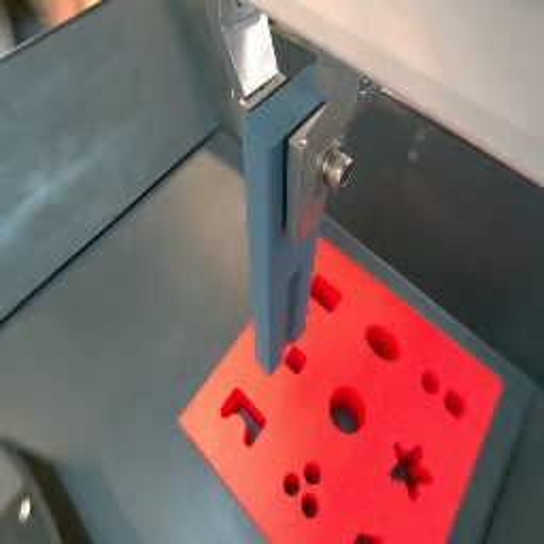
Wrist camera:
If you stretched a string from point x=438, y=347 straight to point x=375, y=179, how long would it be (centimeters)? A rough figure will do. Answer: I get 17 centimeters.
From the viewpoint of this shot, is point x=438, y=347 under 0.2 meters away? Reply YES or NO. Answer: NO
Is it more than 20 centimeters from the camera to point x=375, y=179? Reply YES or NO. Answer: YES
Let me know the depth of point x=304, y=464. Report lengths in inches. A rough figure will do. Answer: The camera is 12 inches from point x=304, y=464.
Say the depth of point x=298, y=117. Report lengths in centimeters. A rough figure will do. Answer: I'd say 12 centimeters.
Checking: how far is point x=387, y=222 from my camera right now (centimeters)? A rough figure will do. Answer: About 43 centimeters.
